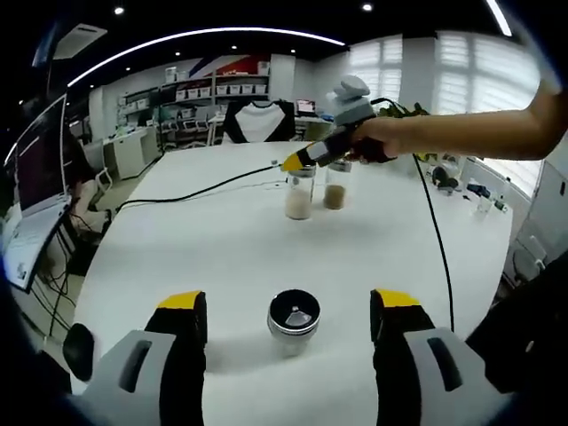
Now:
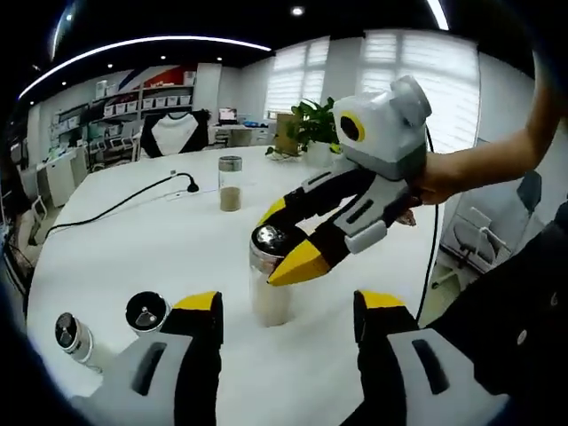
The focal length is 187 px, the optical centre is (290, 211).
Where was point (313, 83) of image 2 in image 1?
[390, 82]
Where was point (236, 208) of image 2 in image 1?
[339, 206]
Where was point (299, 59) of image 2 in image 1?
[374, 56]
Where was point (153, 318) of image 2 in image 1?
[304, 316]
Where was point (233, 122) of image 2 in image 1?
[312, 115]
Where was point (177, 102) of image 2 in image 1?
[253, 90]
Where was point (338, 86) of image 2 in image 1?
[415, 87]
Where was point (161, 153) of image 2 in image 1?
[245, 140]
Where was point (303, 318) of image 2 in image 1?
hidden
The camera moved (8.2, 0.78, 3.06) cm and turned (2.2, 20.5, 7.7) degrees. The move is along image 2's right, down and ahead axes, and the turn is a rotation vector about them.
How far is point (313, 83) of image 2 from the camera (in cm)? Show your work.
In image 1: (390, 82)
Lens distortion: too large to triangulate
Depth by eye ≈ 265.3 cm
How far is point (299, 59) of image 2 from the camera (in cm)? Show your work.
In image 1: (374, 56)
Lens distortion: too large to triangulate
Depth by eye ≈ 271.1 cm
